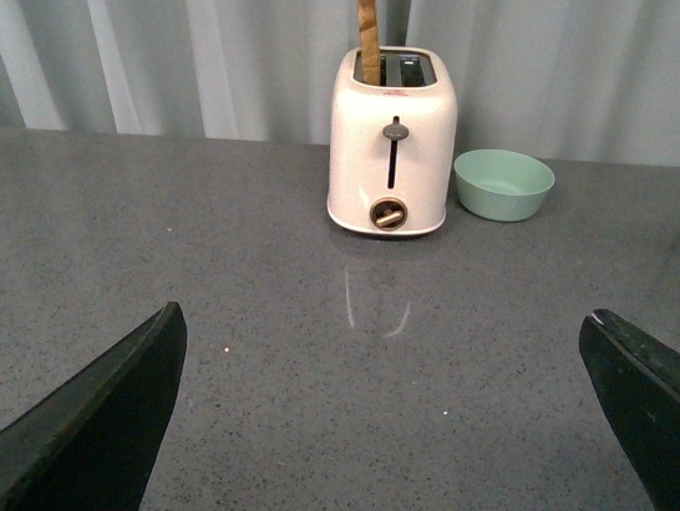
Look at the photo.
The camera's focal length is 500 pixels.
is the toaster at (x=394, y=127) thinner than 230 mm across yep
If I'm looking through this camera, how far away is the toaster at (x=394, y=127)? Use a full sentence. Measured from the camera, the toaster at (x=394, y=127) is 0.46 m away.
